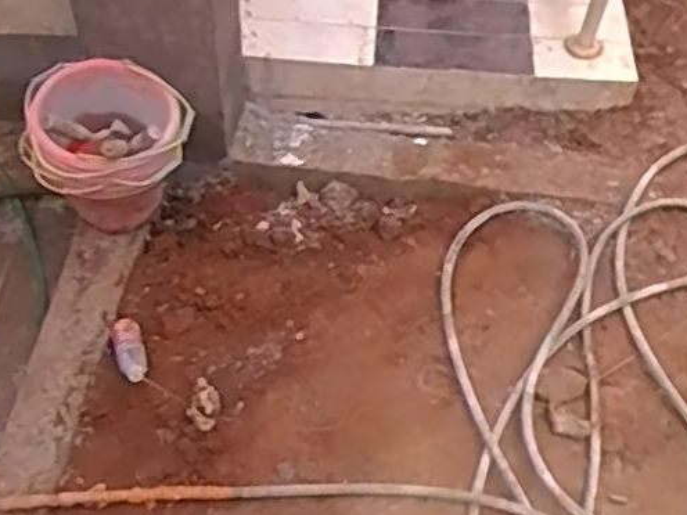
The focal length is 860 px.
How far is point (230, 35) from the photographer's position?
1.94 meters

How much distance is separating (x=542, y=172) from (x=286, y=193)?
635mm

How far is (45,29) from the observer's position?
2049mm

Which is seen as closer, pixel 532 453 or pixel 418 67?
pixel 532 453

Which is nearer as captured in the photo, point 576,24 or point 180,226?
point 180,226

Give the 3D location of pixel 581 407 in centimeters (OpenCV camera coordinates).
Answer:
(47.5, 30.0, 172.9)

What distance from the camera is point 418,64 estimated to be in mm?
2241

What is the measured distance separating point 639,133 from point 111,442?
4.797 ft

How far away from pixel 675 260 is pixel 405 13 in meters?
0.98

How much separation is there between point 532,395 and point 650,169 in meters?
0.68

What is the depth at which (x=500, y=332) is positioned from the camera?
1.87 metres

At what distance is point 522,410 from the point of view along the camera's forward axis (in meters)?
1.72

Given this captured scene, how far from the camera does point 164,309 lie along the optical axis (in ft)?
6.11

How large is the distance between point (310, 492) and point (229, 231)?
66.6 centimetres

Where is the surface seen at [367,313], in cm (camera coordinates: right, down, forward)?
(5.4, 12.4, 191.2)

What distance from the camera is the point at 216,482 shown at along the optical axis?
1.64m

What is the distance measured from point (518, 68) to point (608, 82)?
0.23 meters

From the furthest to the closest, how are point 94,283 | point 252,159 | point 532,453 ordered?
point 252,159
point 94,283
point 532,453

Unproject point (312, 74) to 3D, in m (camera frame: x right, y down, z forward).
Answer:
(-0.081, -0.477, 2.250)

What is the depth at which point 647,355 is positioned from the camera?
1.82 m

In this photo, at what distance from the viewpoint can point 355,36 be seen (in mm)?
2253

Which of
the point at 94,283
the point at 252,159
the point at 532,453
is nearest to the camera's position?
the point at 532,453

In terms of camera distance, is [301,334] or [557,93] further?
[557,93]
